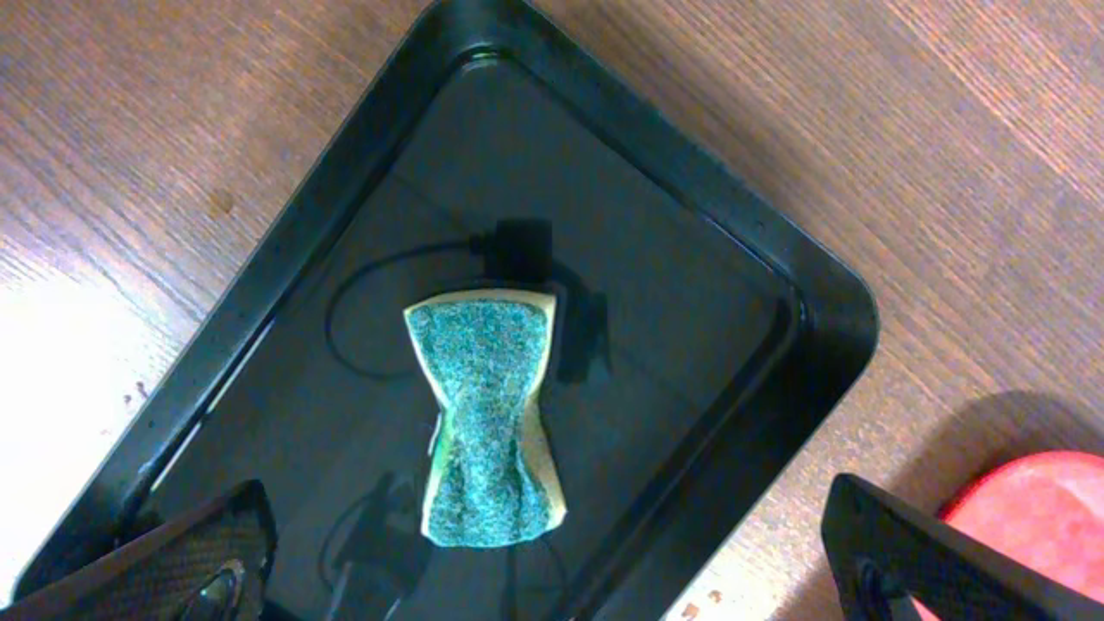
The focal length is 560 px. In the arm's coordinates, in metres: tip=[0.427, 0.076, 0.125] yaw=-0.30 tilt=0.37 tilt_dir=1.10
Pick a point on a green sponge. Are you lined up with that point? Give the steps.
Green sponge: pixel (490, 418)
Going straight down, the gripper lands at: (530, 382)
Offset right in the image ≈ -0.014 m
Offset up in the image ≈ -0.013 m
Image right, in the arm's axes = (cos(yaw), sin(yaw)) = (cos(-0.30), sin(-0.30)) = (0.955, -0.296)
Image up, in the arm's axes = (-sin(yaw), cos(yaw)) = (0.296, 0.955)
Move = offset right · image right + offset up · image up = -0.014 · (0.955, -0.296) + (-0.013) · (0.296, 0.955) = (-0.017, -0.008) m
New position = tip + move = (0.427, 0.076) + (-0.017, -0.008) = (0.410, 0.068) m
Distance to move = √((-0.017)² + (-0.008)²) = 0.019 m
Lined up (within 0.02 m)? 0.019 < 0.02, so yes
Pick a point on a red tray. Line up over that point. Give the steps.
Red tray: pixel (1035, 501)
Going straight down, the gripper lands at: (530, 382)
Offset right in the image ≈ 0.228 m
Offset up in the image ≈ -0.061 m
Image right, in the arm's axes = (cos(yaw), sin(yaw)) = (cos(-0.30), sin(-0.30)) = (0.955, -0.296)
Image up, in the arm's axes = (-sin(yaw), cos(yaw)) = (0.296, 0.955)
Move = offset right · image right + offset up · image up = 0.228 · (0.955, -0.296) + (-0.061) · (0.296, 0.955) = (0.200, -0.126) m
New position = tip + move = (0.427, 0.076) + (0.200, -0.126) = (0.627, -0.050) m
Distance to move = √(0.200² + (-0.126)²) = 0.236 m
Already lined up (within 0.02 m)? 0.236 ≥ 0.02, so no
